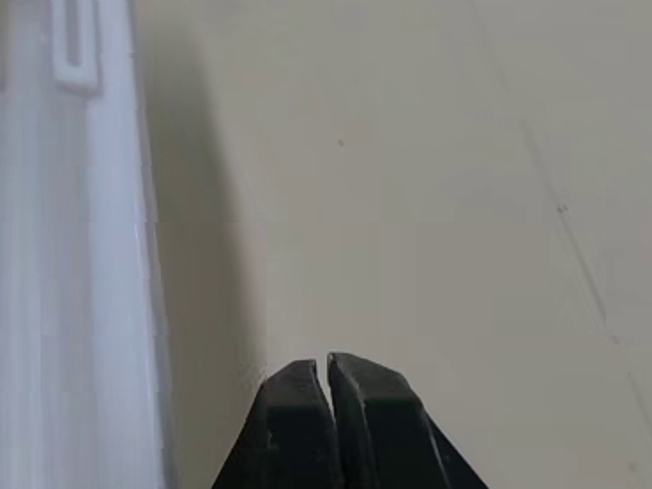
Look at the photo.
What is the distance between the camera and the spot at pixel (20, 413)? 13.9 cm
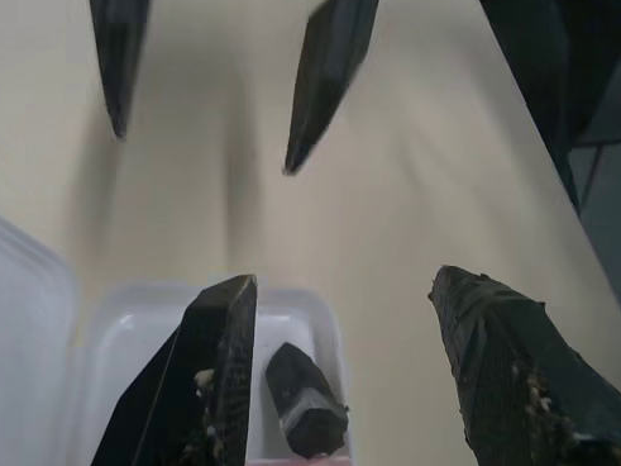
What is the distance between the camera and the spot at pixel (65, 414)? 15.2 cm
